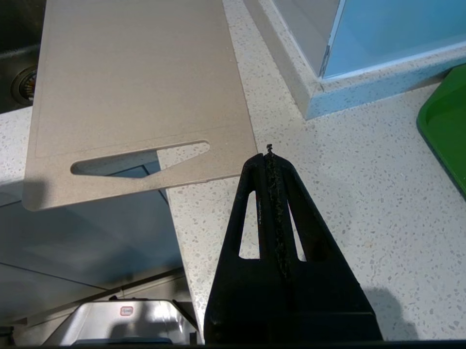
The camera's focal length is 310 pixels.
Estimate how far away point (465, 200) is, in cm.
30.3
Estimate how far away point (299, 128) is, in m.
0.342
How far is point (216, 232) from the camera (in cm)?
29.9
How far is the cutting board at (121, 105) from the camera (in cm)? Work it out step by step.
Physical span ≈ 25.3 cm
Opposite edges: (33, 105), (246, 105)
Apparent span = 246 − 33 = 213 px
Depth = focal length × physical span ÷ apparent span = 310 × 25.3 ÷ 213 = 36.8 cm
